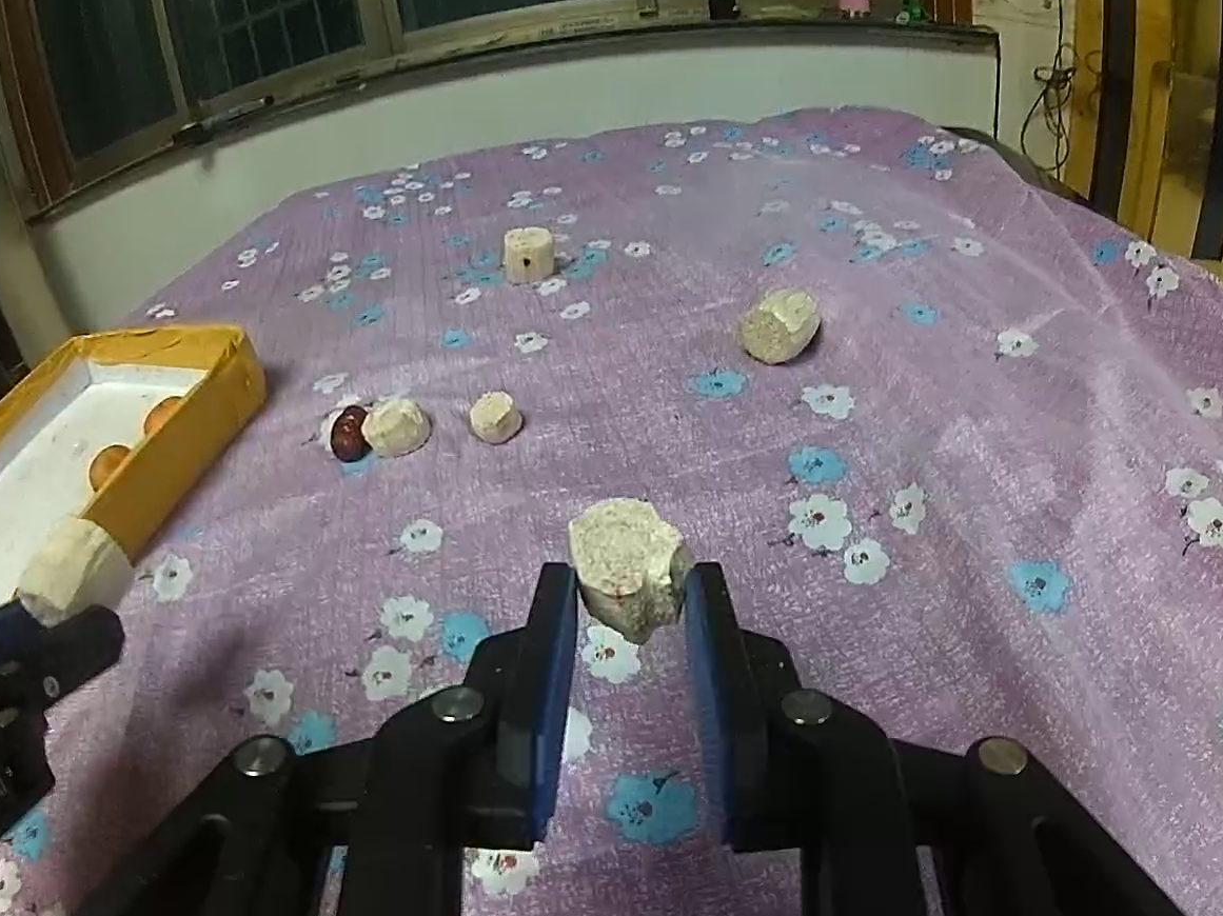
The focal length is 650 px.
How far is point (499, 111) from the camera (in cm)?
124.6
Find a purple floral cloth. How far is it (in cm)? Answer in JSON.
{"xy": [1051, 494], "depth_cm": 18.8}
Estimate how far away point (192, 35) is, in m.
1.224
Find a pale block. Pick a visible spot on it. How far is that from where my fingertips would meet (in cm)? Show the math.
Where the fingertips would meet: at (631, 600), depth ~ 12.9 cm
Pale block: at (630, 561), depth ~ 11.7 cm
Forward = object depth - fingertip depth = 11.7 - 12.9 = -1.2 cm
Right of the fingertips ~ 0.0 cm
Down from the fingertips ~ -1.1 cm
Straight-line distance = sqrt(forward**2 + right**2 + down**2) = sqrt((-1.2)**2 + 0.0**2 + (-1.1)**2) = 1.6 cm
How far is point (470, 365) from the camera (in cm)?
32.0
